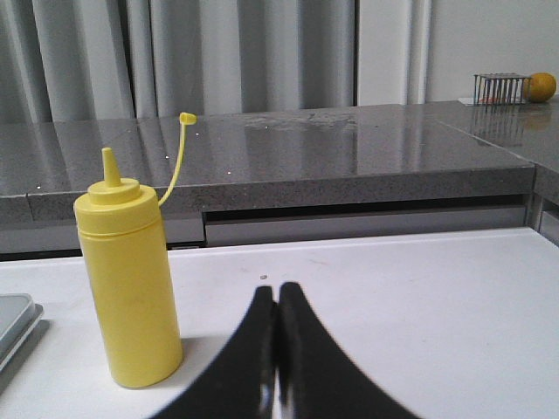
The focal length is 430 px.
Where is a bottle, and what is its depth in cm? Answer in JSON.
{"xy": [123, 243], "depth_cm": 32.0}
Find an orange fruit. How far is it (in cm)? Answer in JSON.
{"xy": [542, 82], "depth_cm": 100.8}
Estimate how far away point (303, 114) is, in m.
1.08
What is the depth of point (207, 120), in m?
1.05
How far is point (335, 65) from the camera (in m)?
1.15
